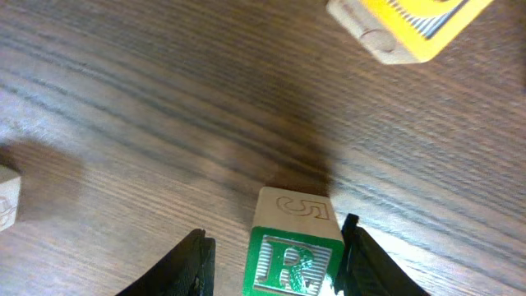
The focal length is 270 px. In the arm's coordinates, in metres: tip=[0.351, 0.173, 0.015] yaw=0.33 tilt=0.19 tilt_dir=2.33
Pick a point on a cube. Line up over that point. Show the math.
Cube: at (297, 246)
Where the gripper would land: (264, 213)
Gap right in the picture ≈ 0.012 m
Gap up in the picture ≈ 0.008 m (as if seen from straight overhead; perspective puts the point's pixel below the landing spot)
Picture right, in the arm's axes = (cos(yaw), sin(yaw)) = (cos(0.33), sin(0.33)) = (0.946, 0.324)
Picture up, in the arm's axes = (-sin(yaw), cos(yaw)) = (-0.324, 0.946)
Move = gap right * picture right + gap up * picture up = 0.012 * (0.946, 0.324) + 0.008 * (-0.324, 0.946) = (0.009, 0.011) m
Goal = tip + move = (0.351, 0.173) + (0.009, 0.011) = (0.360, 0.184) m
Length of the move = sqrt(0.009^2 + 0.011^2) = 0.014 m
Already lined up (within 0.02 m)? 0.014 < 0.02, so yes
